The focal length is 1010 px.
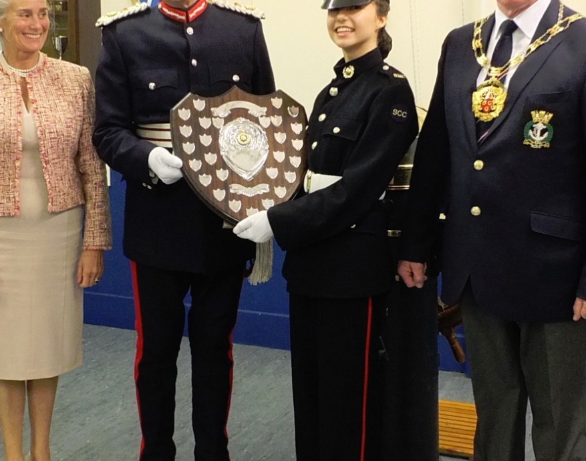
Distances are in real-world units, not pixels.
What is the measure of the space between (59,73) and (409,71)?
1755mm

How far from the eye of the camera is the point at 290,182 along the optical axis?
251 cm

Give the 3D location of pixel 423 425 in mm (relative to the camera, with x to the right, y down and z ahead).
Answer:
(338, 508, 2650)

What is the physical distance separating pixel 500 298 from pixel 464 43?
1.98 feet

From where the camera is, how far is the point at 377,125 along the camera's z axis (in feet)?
7.82

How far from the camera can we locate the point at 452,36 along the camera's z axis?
8.09ft

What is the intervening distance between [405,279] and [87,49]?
8.03ft

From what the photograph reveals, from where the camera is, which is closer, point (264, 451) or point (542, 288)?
point (542, 288)

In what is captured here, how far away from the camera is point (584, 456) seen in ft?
7.76

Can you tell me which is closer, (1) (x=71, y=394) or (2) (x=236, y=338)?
(1) (x=71, y=394)

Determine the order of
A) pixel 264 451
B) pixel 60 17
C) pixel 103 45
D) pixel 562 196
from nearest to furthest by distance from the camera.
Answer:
pixel 562 196, pixel 103 45, pixel 264 451, pixel 60 17

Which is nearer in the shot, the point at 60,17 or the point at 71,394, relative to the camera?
the point at 71,394

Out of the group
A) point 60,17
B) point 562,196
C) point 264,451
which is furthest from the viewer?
point 60,17

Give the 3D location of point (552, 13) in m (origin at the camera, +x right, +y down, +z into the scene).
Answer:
(0.57, -0.48, 2.25)

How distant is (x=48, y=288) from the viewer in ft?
8.95

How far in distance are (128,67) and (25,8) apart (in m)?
0.31

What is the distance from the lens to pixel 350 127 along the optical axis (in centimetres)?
242

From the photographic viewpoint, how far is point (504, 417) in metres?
2.45

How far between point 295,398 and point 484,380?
483 millimetres

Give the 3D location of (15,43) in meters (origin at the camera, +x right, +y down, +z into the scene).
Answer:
(-0.72, -0.49, 2.60)

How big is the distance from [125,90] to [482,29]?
941mm

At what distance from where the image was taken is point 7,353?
2701mm

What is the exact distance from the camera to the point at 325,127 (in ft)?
8.10
